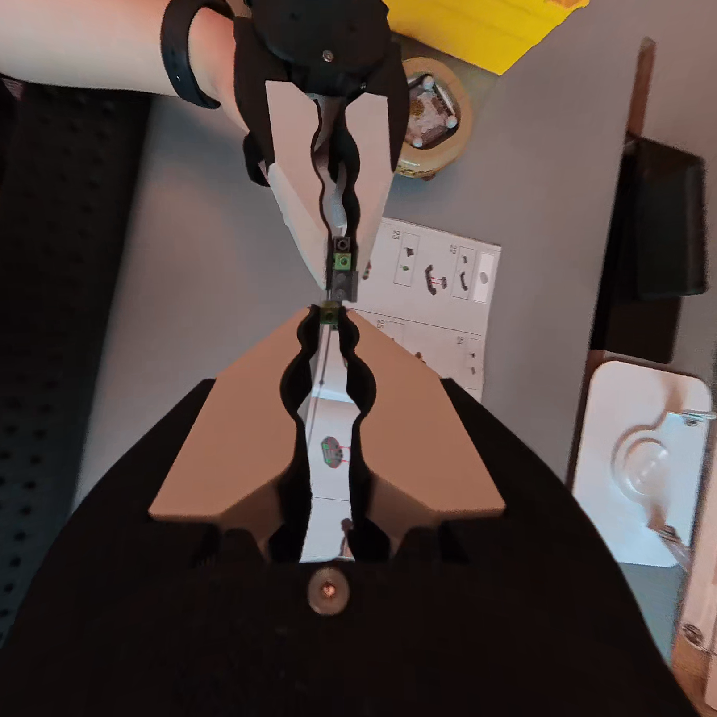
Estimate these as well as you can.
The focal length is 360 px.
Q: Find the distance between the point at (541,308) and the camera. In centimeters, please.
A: 41.5 centimeters
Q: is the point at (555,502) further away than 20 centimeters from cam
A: no
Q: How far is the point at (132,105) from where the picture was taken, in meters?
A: 0.289 meters
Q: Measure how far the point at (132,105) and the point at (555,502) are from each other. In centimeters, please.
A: 40.4 centimeters
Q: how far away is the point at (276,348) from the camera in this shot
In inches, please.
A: 4.2 inches
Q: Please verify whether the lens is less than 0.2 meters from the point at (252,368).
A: yes
